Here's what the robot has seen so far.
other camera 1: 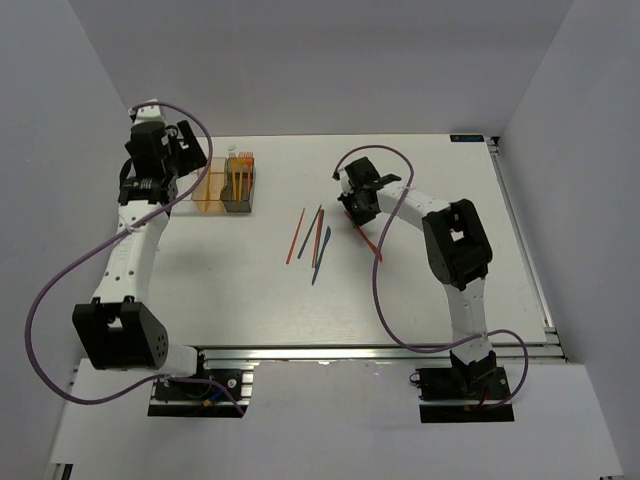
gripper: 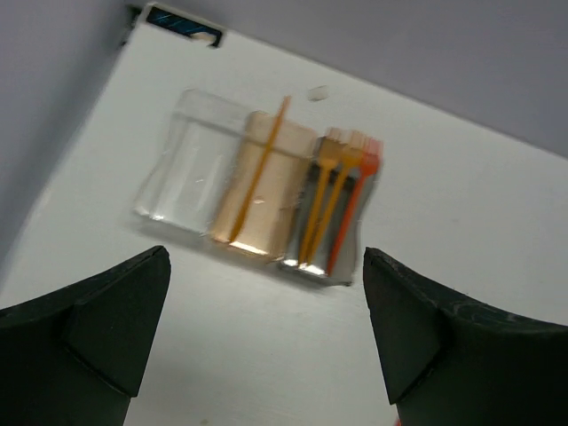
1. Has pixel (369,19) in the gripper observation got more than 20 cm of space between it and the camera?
yes
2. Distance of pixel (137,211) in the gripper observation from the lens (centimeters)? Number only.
41.6
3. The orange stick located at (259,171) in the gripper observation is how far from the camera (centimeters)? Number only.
40.8
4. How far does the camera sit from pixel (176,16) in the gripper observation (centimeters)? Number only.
49.1
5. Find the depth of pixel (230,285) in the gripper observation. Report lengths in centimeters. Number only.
41.3
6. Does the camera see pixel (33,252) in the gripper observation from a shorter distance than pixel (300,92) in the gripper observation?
yes
